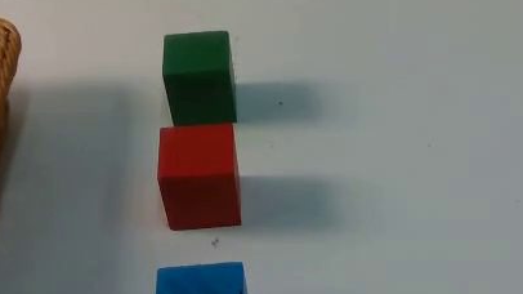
Measured side to side, is the red cube larger than 5 in? Return a boolean.
Answer:
False
Compute the depth of the red cube in camera coordinates. Give it in inches. Tell me briefly.
Answer:
19.3 in from the camera.
